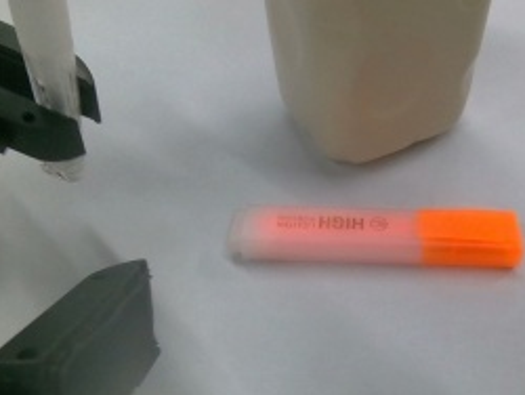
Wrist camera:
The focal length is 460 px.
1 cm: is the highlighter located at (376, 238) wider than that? yes
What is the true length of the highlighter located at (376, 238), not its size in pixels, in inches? 4.7 in
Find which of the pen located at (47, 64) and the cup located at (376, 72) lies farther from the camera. the cup
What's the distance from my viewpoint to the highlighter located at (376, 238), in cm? 18.6 cm
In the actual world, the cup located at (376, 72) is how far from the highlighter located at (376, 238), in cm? 6.7 cm
